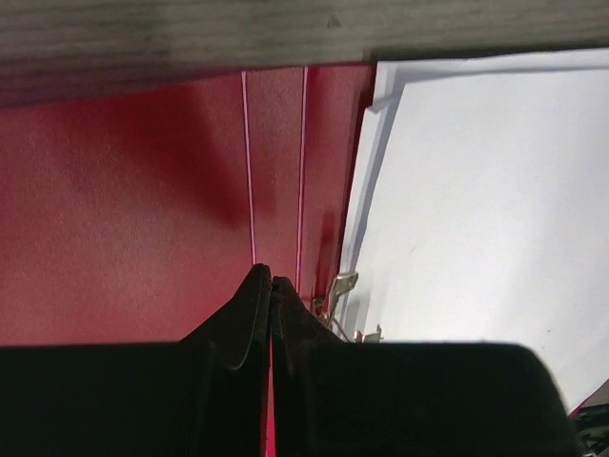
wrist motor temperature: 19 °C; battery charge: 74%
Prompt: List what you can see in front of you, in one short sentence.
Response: I can see a red folder-like surface, white paper, a small metal clip, a greyish wood-like bar and my dark gripper fingers.

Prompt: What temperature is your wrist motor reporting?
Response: 19 °C

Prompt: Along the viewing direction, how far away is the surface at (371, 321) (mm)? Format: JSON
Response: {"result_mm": 203}

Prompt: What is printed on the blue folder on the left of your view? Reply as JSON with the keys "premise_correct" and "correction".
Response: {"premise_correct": false, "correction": "The flat surface on the left is red, not blue, and no printing can be seen on it."}

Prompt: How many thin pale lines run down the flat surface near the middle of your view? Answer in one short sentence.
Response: There are two thin pale lines.

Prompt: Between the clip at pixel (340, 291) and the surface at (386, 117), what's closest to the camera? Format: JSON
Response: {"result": "surface at (386, 117)"}

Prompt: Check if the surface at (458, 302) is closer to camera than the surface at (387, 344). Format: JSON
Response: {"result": false}

